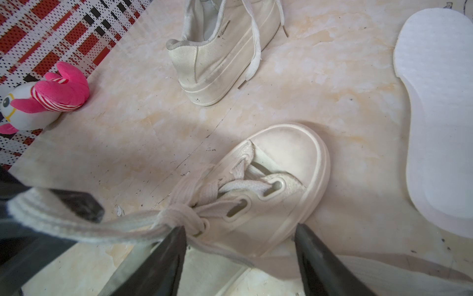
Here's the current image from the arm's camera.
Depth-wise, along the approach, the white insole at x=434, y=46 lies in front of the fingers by 0.156m.
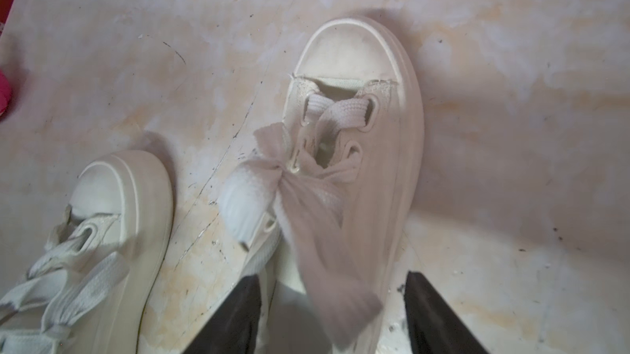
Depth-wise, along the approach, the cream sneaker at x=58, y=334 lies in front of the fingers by 0.044m.
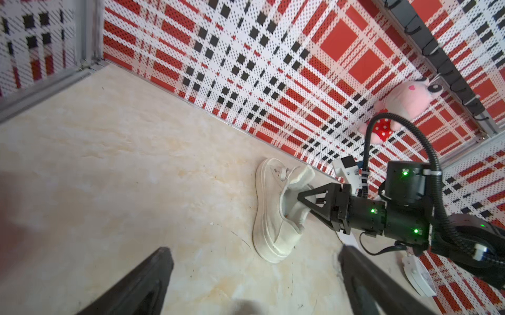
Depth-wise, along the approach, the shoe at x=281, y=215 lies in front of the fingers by 0.185m.
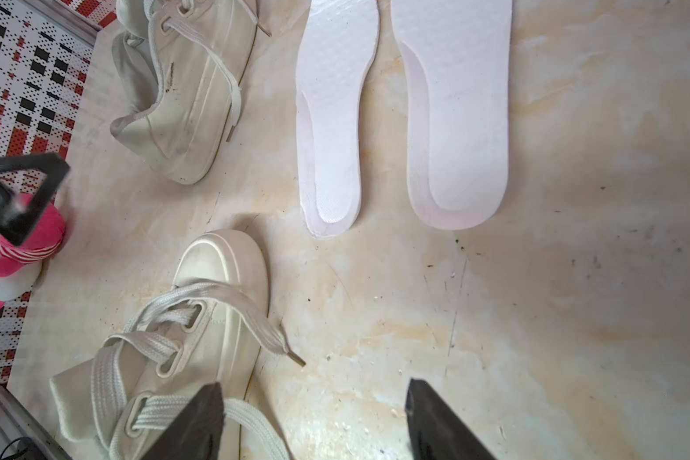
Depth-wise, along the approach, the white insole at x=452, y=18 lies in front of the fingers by 0.203m.
